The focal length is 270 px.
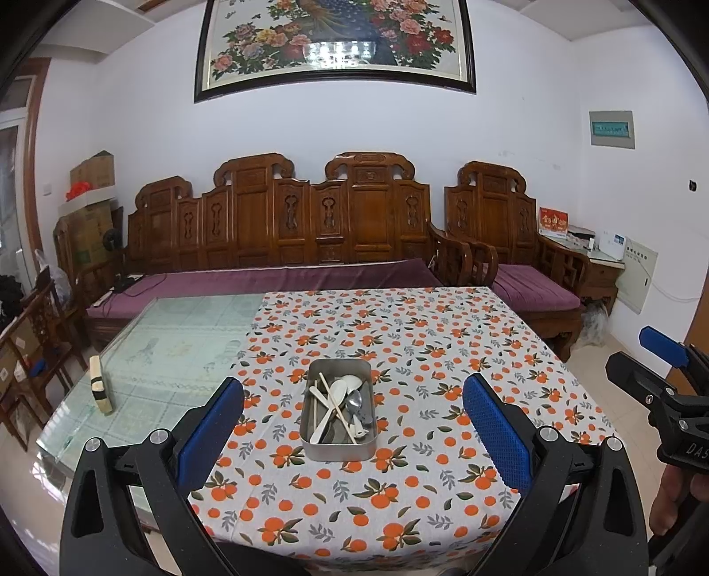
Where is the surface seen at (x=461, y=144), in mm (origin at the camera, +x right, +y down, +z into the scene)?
(675, -992, 1416)

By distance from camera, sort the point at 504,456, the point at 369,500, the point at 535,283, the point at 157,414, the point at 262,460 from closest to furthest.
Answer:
1. the point at 504,456
2. the point at 369,500
3. the point at 262,460
4. the point at 157,414
5. the point at 535,283

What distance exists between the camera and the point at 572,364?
4.055 feet

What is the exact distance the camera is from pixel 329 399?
486mm

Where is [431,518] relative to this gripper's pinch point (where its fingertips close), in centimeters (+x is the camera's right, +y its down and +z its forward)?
(11.2, 27.7, 15.8)

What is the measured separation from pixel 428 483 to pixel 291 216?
1487 millimetres

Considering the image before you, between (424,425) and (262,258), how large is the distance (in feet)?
4.52

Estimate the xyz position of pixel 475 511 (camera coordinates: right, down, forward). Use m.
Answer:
(0.181, 0.312, 0.284)

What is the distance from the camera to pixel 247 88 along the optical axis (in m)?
1.21

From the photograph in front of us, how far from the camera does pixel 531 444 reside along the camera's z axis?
0.06 meters

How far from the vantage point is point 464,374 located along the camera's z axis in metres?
0.57

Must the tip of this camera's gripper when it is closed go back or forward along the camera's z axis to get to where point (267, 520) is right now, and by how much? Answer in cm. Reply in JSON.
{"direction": "forward", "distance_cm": 15.2}

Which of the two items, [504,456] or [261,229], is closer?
[504,456]

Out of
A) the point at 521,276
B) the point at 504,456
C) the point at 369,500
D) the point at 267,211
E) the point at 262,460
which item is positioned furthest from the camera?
the point at 267,211

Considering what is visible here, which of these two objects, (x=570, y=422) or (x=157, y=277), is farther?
(x=157, y=277)

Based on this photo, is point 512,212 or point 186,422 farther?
point 512,212

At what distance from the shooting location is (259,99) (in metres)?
1.26

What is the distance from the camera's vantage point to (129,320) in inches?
40.26

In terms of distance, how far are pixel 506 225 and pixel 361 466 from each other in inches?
67.31

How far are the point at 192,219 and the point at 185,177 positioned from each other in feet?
1.03

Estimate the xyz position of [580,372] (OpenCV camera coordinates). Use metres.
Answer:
(1.359, 0.425, 1.175)

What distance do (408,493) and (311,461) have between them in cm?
16.6

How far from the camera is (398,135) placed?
1401 millimetres

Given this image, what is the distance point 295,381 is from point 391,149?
1.44m

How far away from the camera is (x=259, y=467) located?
368 mm

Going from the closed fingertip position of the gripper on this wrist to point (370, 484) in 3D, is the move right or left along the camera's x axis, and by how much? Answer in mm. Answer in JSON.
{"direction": "right", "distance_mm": 25}

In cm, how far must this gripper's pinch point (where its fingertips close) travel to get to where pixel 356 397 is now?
38.2
